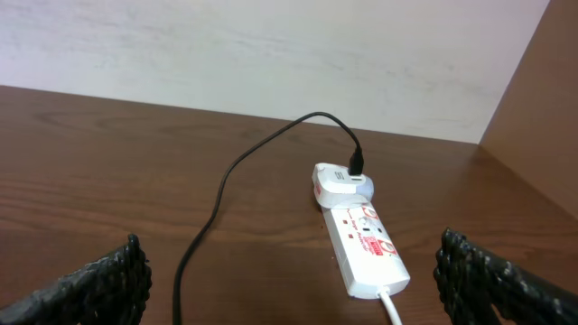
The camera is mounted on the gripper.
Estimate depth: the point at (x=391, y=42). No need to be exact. 56 centimeters
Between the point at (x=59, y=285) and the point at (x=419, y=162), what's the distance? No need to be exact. 57 centimeters
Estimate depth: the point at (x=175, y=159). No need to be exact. 43 centimeters
